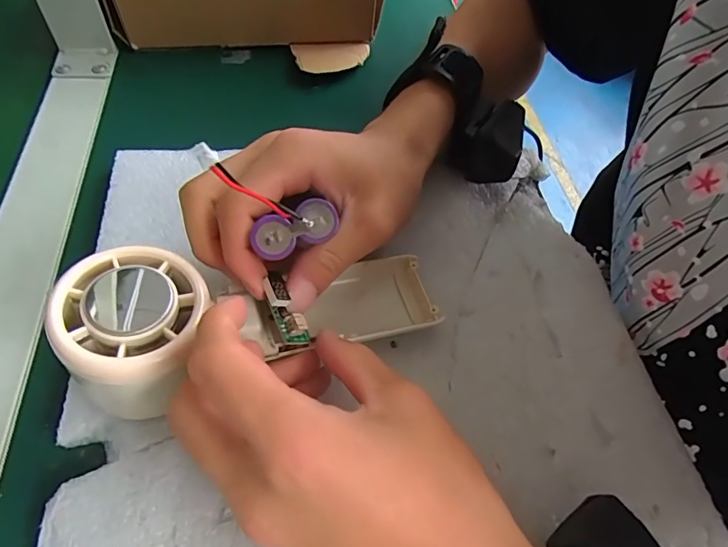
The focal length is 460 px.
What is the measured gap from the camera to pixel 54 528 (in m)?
0.18

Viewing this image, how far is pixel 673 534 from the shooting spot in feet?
0.65

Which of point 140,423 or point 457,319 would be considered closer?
point 140,423

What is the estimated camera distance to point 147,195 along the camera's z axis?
270 mm

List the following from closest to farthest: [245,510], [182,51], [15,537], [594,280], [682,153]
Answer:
[245,510]
[15,537]
[682,153]
[594,280]
[182,51]

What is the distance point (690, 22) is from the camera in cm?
21.2

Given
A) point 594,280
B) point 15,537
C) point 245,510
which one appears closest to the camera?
point 245,510

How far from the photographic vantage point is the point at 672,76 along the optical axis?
0.22 m

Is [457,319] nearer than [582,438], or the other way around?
[582,438]

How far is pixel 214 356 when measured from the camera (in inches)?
5.68

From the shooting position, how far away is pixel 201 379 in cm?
14.2

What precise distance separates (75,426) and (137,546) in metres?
0.06

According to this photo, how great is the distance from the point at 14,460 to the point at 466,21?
1.223ft

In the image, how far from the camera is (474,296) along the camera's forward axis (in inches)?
10.13

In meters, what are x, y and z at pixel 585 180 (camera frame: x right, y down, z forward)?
(0.672, -0.283, 1.403)

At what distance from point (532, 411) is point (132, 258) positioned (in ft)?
0.63

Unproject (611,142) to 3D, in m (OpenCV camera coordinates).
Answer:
(0.823, -0.434, 1.536)

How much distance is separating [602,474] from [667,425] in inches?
1.87

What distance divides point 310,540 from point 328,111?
32.7 centimetres

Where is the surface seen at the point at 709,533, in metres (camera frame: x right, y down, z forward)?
(0.150, 0.112, 0.200)

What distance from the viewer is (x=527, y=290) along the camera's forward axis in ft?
0.86

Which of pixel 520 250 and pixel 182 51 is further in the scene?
pixel 182 51

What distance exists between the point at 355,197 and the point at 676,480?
195 mm
